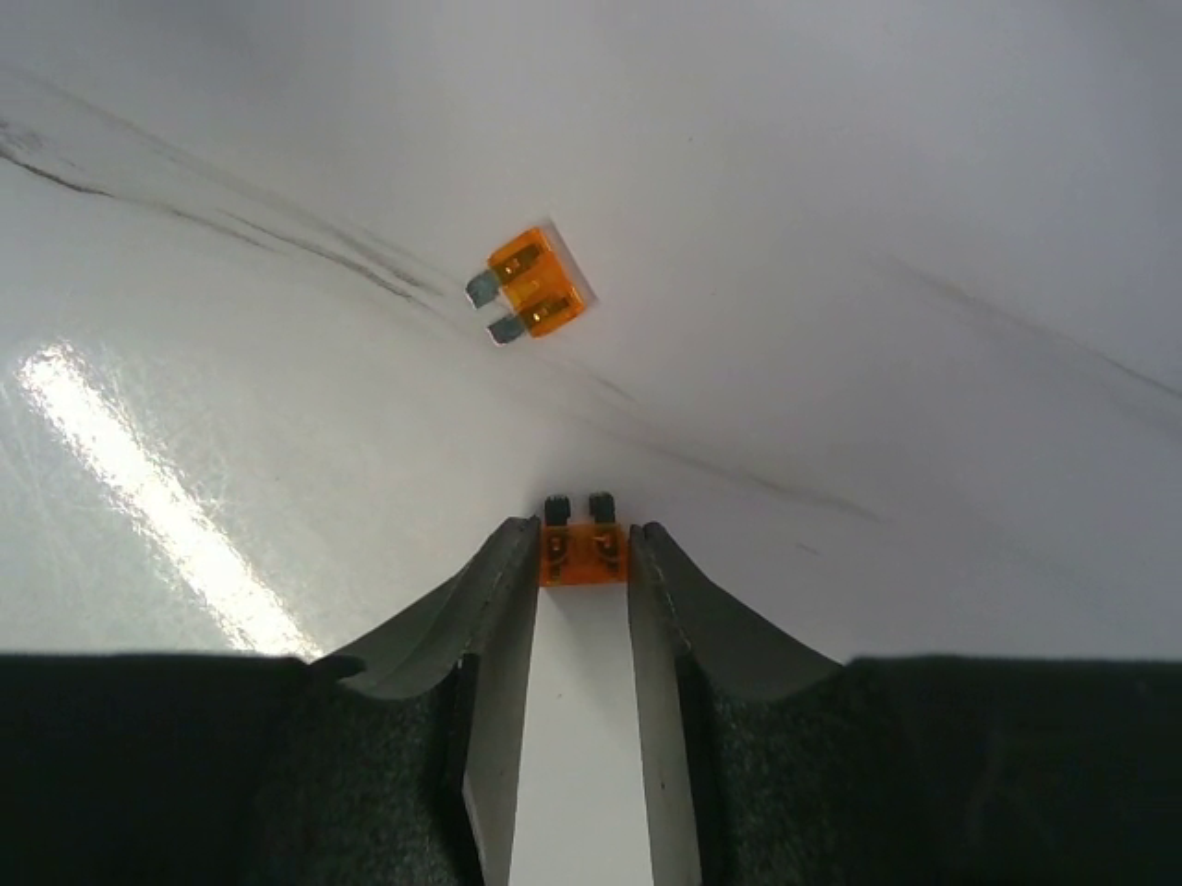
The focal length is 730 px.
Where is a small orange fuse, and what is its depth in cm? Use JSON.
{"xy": [530, 268], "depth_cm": 14.1}
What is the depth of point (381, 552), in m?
0.153
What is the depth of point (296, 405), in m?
0.147
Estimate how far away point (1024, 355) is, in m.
0.147
